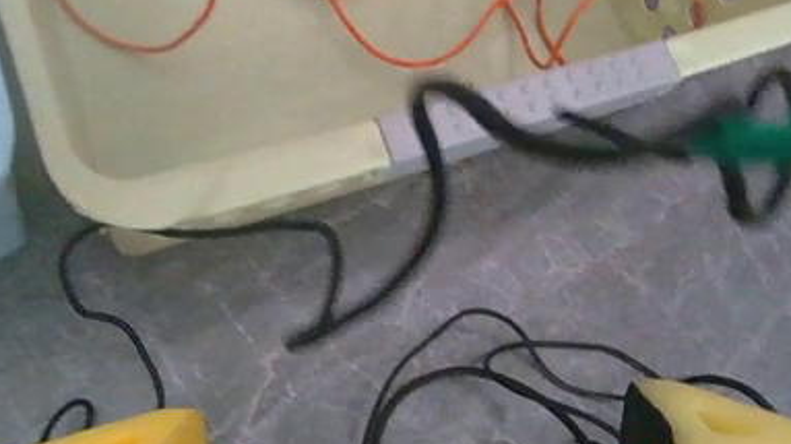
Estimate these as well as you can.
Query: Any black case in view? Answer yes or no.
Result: No
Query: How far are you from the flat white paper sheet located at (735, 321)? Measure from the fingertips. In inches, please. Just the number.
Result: Not in this picture
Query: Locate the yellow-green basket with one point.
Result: (579, 71)
